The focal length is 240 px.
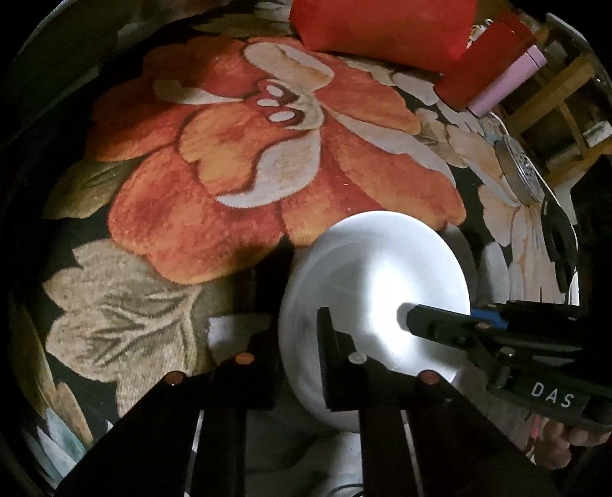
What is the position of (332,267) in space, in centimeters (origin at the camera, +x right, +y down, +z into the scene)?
(1.5, 0.6, 13.0)

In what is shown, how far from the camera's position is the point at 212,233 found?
135 millimetres

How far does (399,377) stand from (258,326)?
85mm

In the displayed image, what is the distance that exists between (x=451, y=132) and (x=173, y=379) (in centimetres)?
37.2

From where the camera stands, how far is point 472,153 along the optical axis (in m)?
0.251

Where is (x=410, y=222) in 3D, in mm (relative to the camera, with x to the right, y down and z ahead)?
(55, -17, 114)

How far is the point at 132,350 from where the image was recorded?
0.342 feet

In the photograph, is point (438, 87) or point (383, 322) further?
point (438, 87)

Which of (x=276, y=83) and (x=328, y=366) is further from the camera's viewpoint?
(x=276, y=83)

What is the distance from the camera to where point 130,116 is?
0.435 ft

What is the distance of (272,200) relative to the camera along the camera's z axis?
0.493ft

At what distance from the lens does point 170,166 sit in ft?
0.445

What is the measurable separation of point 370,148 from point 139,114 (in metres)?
0.206

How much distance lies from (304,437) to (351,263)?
0.116m

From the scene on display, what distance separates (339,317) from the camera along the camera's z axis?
13.5 cm

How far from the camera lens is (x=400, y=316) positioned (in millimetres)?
139

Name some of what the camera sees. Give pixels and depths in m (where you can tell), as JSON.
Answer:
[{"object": "round metal strainer", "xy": [520, 176]}, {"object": "red box", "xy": [482, 57]}, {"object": "white bowl", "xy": [375, 290], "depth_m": 0.138}, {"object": "flowered cloth", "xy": [237, 179], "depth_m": 0.147}, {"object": "red bag", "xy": [382, 27]}]

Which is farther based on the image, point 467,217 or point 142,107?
point 467,217
